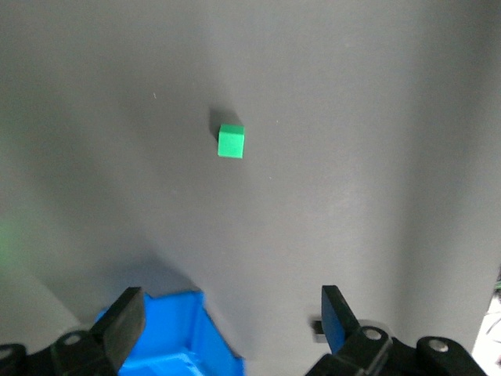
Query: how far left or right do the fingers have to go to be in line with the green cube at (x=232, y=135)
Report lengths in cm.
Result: left 1.9 cm
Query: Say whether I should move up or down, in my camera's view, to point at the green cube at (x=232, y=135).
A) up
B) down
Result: A
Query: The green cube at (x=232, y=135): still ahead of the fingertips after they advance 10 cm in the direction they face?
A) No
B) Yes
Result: B
